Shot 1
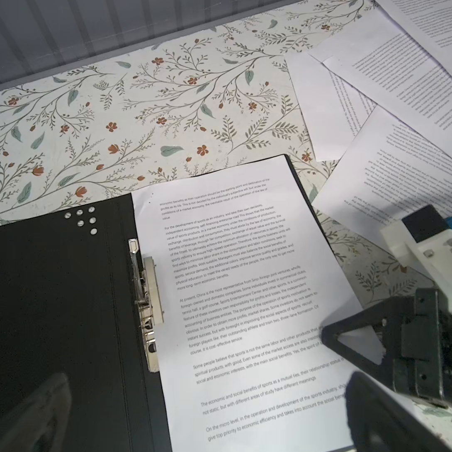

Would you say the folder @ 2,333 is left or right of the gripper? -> left
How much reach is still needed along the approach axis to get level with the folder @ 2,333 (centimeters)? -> 16.2
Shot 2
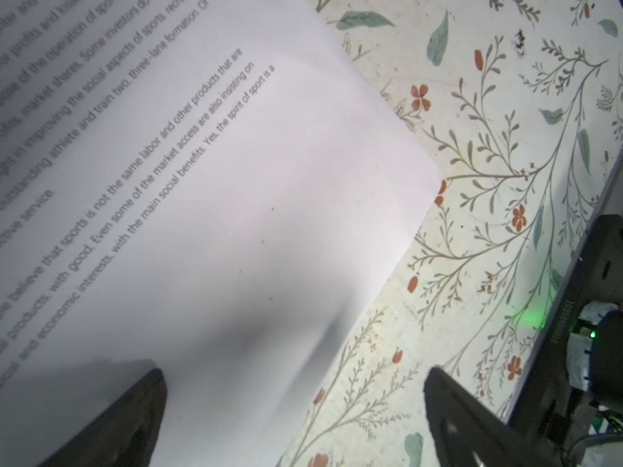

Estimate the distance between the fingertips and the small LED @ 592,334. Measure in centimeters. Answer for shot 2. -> 21.5
